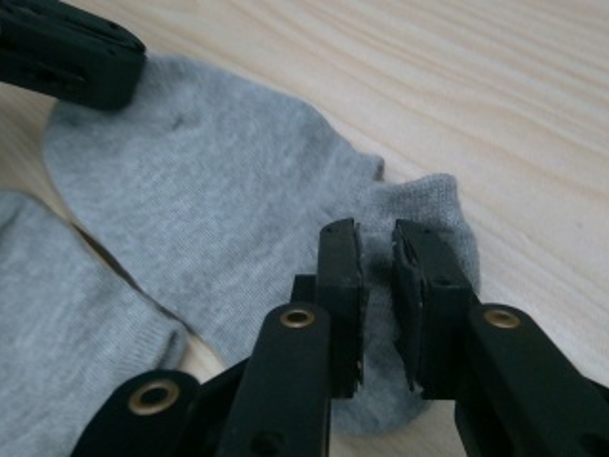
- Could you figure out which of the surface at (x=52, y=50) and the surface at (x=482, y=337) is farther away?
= surface at (x=52, y=50)
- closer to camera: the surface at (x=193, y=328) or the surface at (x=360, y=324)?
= surface at (x=360, y=324)
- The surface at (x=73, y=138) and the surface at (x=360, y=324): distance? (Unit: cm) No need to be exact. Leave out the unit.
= 14
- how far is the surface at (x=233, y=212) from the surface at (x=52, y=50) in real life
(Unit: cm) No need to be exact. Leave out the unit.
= 8
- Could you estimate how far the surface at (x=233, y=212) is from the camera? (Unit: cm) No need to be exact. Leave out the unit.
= 13
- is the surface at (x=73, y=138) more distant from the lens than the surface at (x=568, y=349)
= Yes.
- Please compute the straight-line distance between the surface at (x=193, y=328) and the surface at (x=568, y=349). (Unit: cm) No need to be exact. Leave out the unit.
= 10
